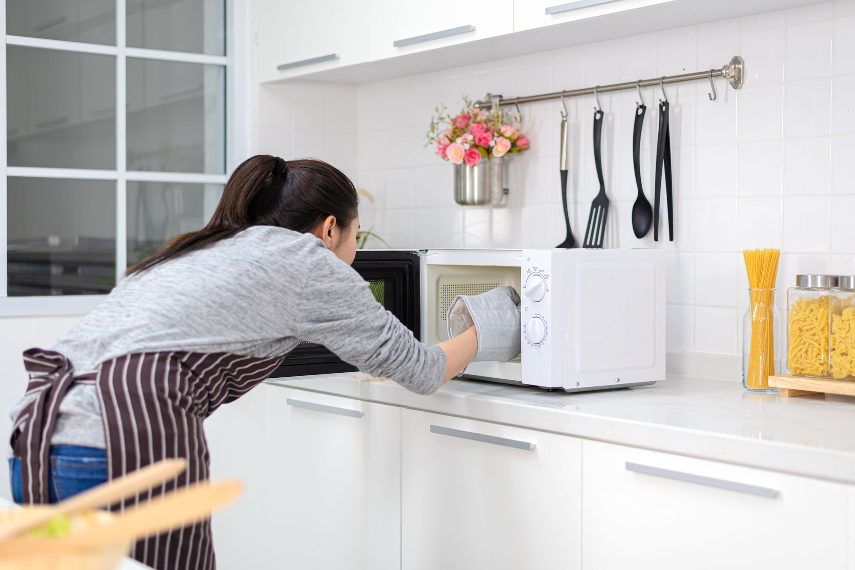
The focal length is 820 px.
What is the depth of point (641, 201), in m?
1.89
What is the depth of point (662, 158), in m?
1.84
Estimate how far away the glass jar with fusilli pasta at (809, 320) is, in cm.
151.7
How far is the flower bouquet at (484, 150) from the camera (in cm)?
215.0
